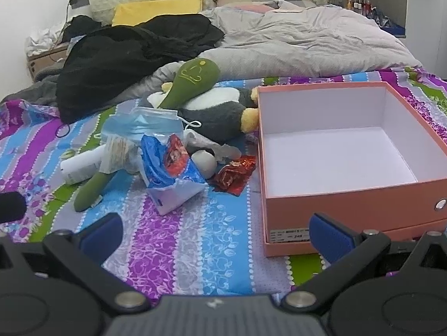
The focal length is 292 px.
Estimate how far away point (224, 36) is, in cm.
112.9
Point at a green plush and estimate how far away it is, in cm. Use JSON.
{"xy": [190, 79], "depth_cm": 64.4}
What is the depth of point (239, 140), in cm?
65.5
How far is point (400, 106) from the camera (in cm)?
51.7
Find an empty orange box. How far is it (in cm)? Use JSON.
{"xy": [360, 206], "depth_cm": 33.7}
